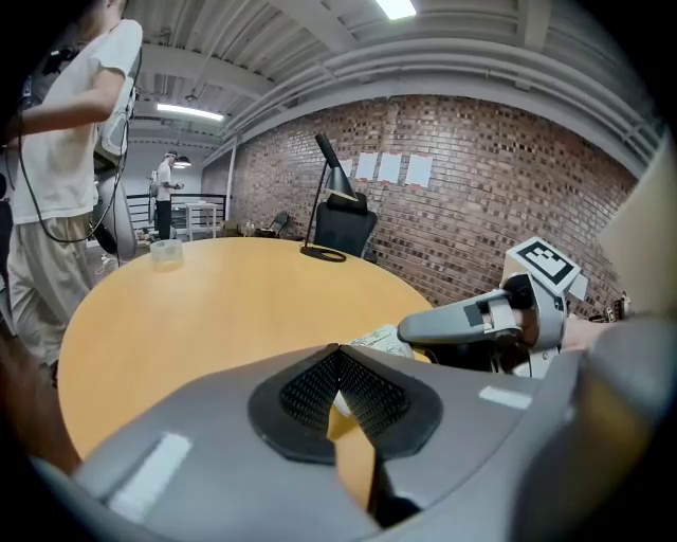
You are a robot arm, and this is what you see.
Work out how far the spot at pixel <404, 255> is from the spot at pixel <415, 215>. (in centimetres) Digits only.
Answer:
40.1
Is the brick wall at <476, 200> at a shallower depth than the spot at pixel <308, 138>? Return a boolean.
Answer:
true
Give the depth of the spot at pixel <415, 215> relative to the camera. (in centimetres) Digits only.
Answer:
137.5
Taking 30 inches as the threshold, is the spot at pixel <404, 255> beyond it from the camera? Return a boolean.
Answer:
true
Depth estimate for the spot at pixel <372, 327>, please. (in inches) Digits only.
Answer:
12.6
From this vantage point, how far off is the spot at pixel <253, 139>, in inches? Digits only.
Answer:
112.2
